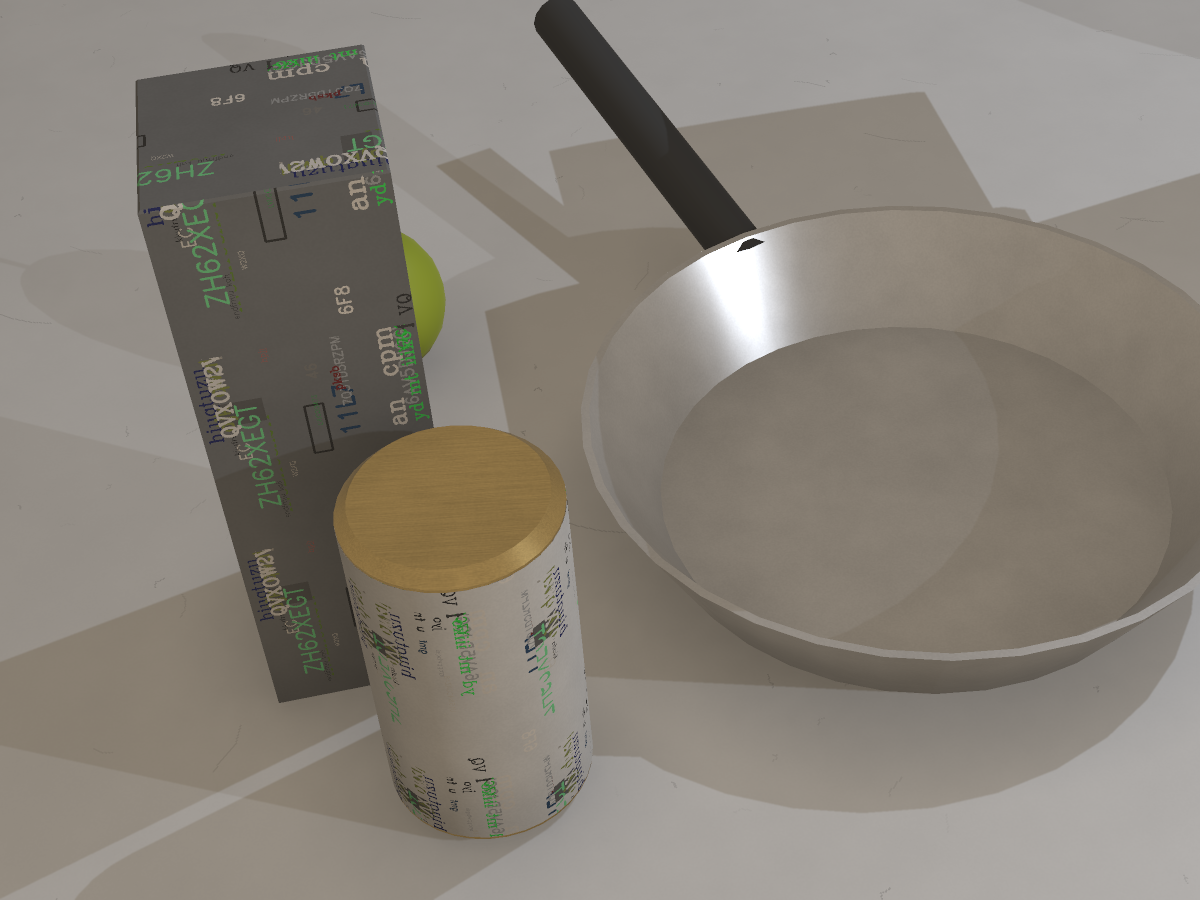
The box at [284, 321] — how wide is it in reality, in inches? Just the number. 2.6
Planning a pinch grasp on the can at [469, 626]: how wide is it, in inches? Just the number. 2.5
How far from the camera would you say the pan at [893, 424] is, in inches? Just the number. 26.9
depth from camera for the box at [284, 321]
Use inches. Just the number. 19.7
